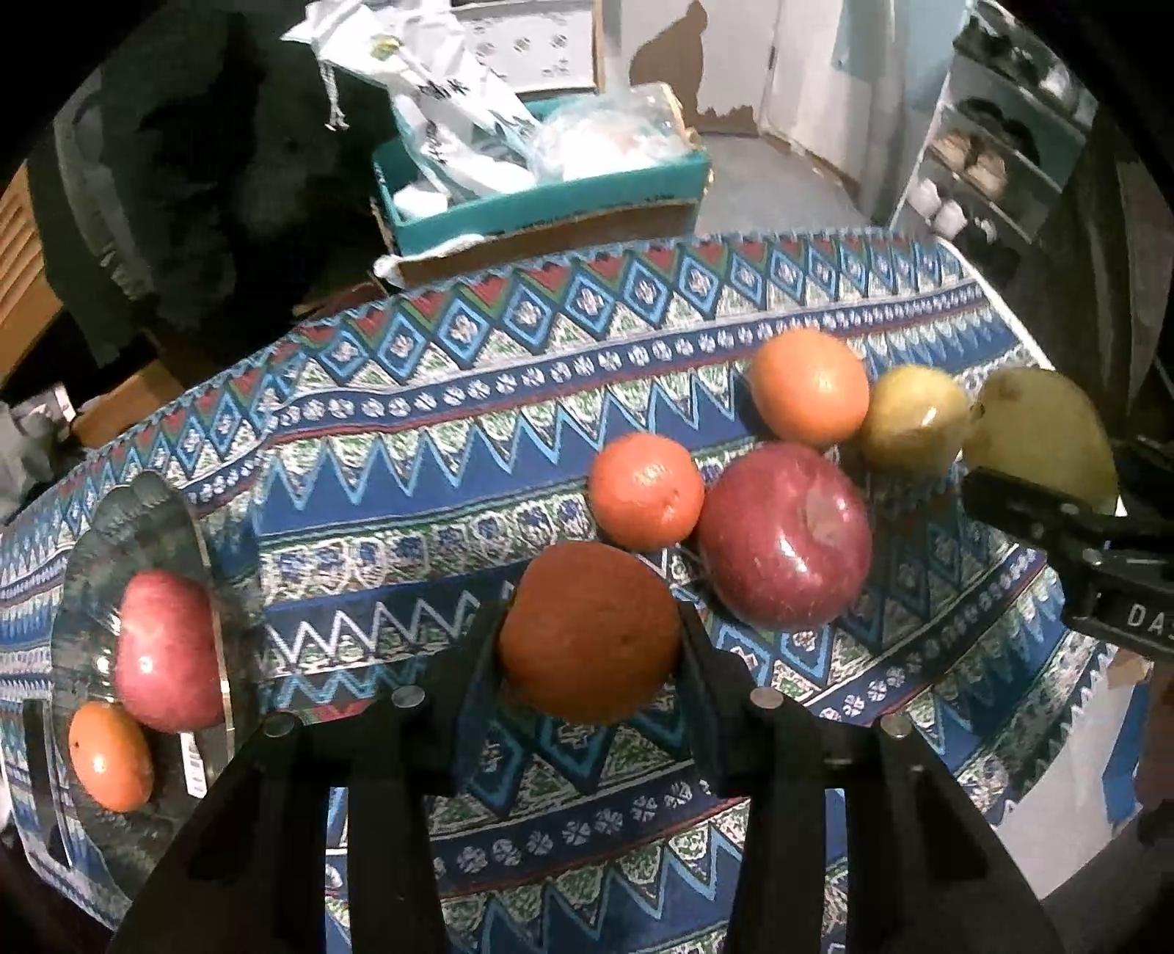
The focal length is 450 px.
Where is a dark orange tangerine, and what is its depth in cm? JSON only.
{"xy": [591, 632], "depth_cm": 9.1}
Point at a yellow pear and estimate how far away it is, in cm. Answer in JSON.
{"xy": [914, 419], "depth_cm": 17.4}
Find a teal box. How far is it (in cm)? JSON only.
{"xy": [544, 199], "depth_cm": 35.7}
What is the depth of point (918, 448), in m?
0.18
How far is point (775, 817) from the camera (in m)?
0.05
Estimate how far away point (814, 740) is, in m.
0.06
